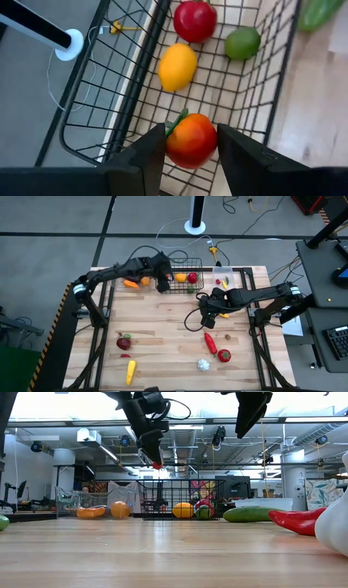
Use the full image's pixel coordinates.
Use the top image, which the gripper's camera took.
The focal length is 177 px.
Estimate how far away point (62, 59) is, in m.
1.480
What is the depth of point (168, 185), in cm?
28.5
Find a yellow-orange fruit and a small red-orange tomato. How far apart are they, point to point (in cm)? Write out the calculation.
Yellow-orange fruit: at (177, 66), depth ≈ 25.9 cm
Small red-orange tomato: at (191, 139), depth ≈ 10.1 cm
Difference across the image ≈ 7.1 cm
Depth difference = 25.9 − 10.1 = 15.8 cm
Total distance = √(difference across the image² + depth difference²) = √(7.1² + 15.8²) = 17.3 cm
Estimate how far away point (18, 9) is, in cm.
113.3
